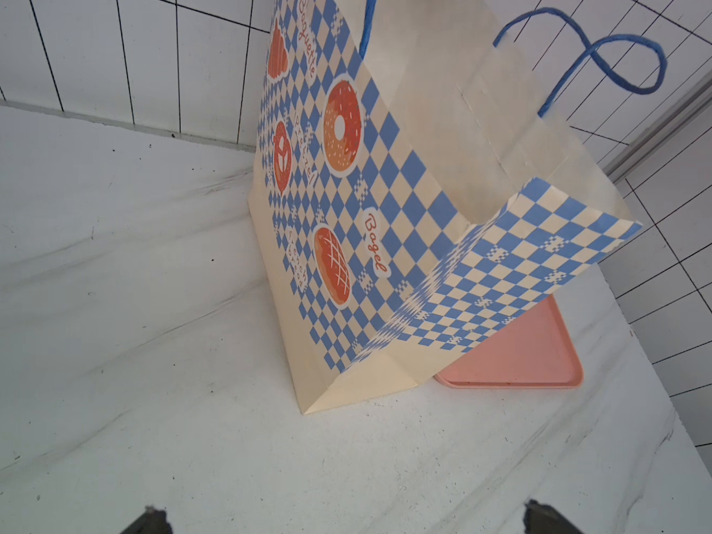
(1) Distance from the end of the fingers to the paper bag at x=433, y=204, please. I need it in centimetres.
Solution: 12.7 cm.
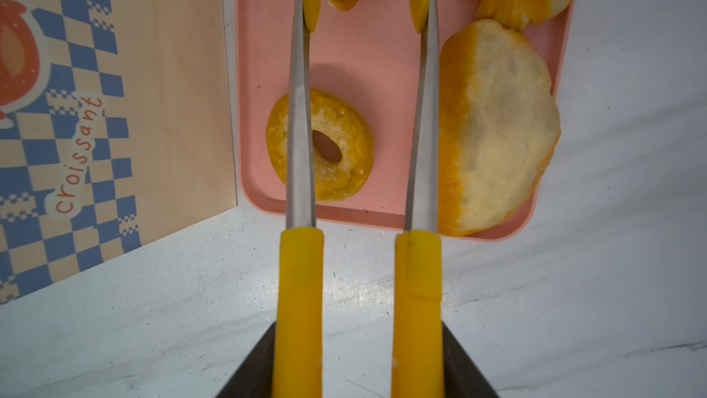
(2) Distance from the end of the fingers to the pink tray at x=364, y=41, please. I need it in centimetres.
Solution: 21.4 cm.
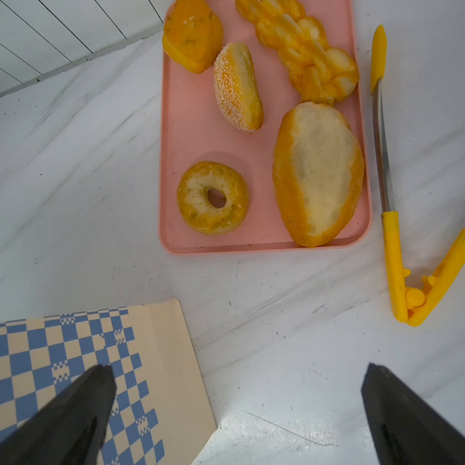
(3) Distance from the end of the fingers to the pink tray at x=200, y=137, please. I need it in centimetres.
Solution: 33.5 cm.
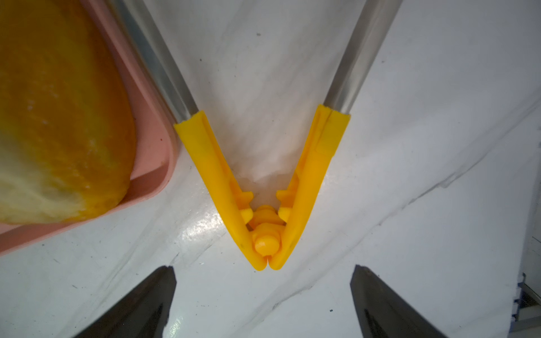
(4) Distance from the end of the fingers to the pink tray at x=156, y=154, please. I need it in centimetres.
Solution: 9.2 cm.
